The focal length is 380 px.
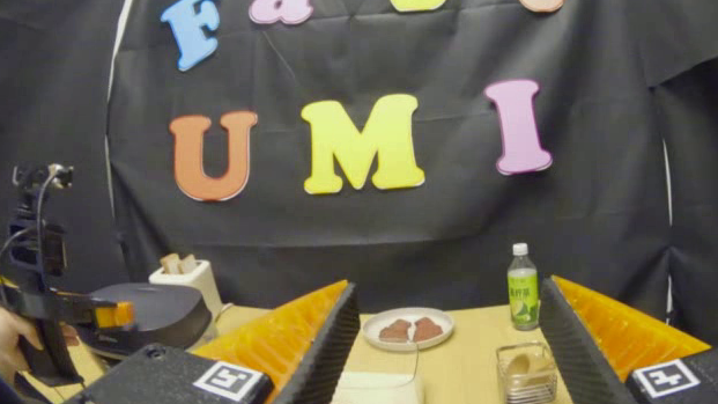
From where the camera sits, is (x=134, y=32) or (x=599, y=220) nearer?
(x=599, y=220)

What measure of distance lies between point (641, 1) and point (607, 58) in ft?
0.812

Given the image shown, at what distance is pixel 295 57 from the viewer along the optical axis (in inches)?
41.87

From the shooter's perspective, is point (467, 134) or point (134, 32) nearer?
point (467, 134)

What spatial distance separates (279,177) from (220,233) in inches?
10.89

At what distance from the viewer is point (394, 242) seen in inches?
41.35

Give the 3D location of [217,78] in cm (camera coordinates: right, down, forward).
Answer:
(-47.7, -42.3, 109.0)

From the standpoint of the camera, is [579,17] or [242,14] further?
[242,14]

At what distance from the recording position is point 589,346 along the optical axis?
0.087 metres

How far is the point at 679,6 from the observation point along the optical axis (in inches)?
21.79

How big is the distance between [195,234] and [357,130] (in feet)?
2.073

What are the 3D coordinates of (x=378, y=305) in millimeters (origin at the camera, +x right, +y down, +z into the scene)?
(46, 347, 1072)

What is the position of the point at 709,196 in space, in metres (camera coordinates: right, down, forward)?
(0.888, 0.034, 0.649)

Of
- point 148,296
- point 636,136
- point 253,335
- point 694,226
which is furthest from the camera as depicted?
point 636,136

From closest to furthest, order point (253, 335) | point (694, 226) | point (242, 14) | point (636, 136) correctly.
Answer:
point (253, 335) < point (694, 226) < point (636, 136) < point (242, 14)

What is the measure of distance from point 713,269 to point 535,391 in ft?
2.446

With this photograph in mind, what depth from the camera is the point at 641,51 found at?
31.76 inches

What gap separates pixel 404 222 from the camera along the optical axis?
104.5 cm

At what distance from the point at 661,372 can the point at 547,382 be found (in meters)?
0.440

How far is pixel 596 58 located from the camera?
87.4 cm

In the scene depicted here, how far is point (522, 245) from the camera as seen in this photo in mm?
691

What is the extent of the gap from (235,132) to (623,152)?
1.169 metres

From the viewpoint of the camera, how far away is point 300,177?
108.3cm
